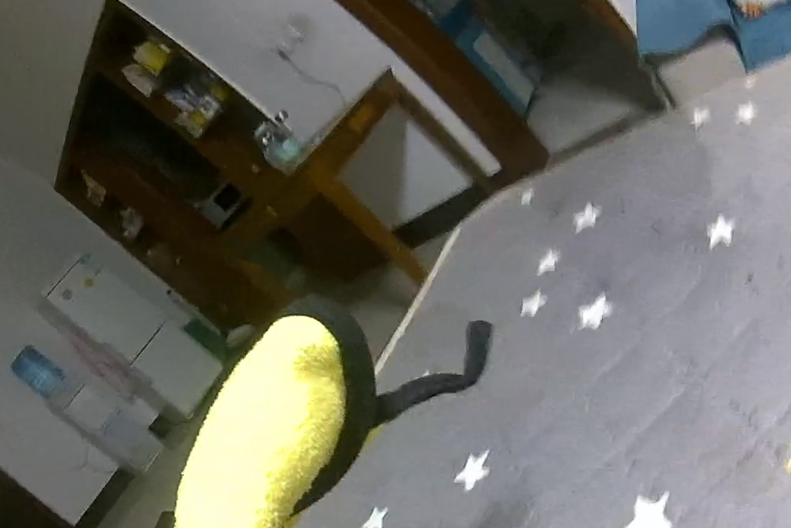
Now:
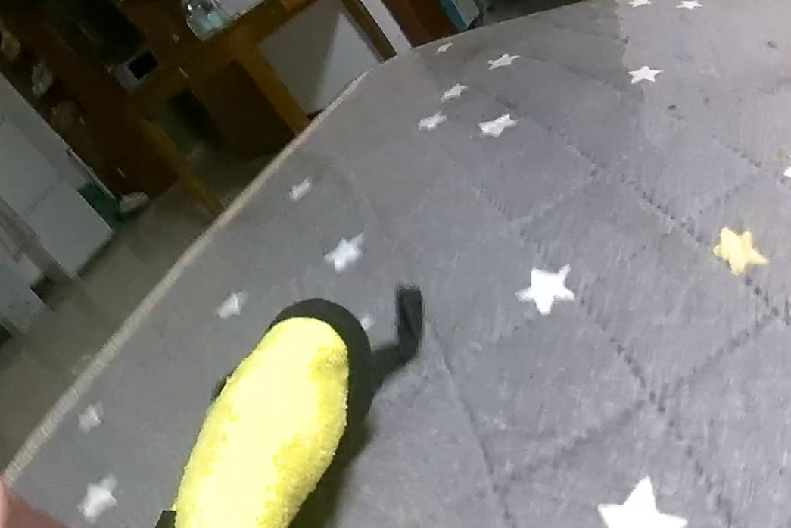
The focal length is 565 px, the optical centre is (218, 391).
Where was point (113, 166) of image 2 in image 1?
[215, 302]
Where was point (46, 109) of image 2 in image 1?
[141, 252]
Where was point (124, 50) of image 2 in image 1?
[207, 186]
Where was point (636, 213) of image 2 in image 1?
[707, 451]
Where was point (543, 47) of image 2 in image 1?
[610, 198]
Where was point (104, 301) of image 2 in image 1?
hidden
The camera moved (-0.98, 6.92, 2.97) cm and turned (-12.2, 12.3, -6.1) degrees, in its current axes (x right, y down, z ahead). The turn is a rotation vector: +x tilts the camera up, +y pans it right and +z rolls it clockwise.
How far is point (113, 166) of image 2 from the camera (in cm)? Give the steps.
Same point in image 1: (215, 302)
Lens distortion: too large to triangulate
Depth by eye ~ 407.6 cm
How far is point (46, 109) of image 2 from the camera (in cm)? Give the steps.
Same point in image 1: (141, 252)
Lens distortion: too large to triangulate
Depth by eye ~ 391.3 cm
